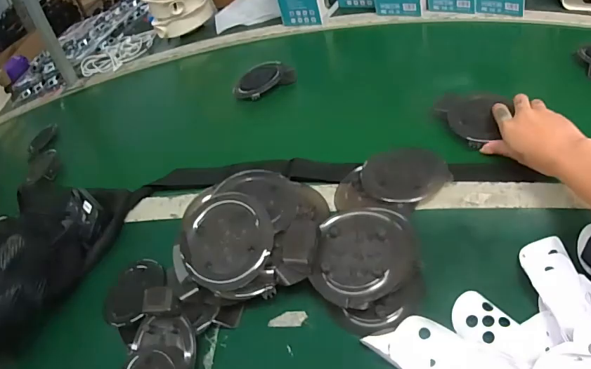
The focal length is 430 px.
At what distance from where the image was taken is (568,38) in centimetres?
69.4

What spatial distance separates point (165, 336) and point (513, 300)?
329 mm

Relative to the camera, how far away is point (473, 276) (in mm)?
350

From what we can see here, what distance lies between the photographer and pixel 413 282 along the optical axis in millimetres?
369

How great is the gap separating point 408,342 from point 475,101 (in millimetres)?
309

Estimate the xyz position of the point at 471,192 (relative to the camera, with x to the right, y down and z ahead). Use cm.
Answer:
(17.9, 0.6, 41.6)

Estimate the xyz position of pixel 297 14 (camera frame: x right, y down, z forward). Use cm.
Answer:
(-1.4, -32.0, 77.8)

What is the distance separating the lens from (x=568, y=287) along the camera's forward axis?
0.984 ft

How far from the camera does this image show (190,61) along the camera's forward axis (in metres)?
0.980

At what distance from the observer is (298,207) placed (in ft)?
1.423

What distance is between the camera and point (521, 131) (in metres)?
0.386

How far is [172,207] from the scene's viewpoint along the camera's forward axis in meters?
0.547

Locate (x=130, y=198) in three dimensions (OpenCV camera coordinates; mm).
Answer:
(-236, 10, 583)

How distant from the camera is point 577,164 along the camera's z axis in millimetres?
315
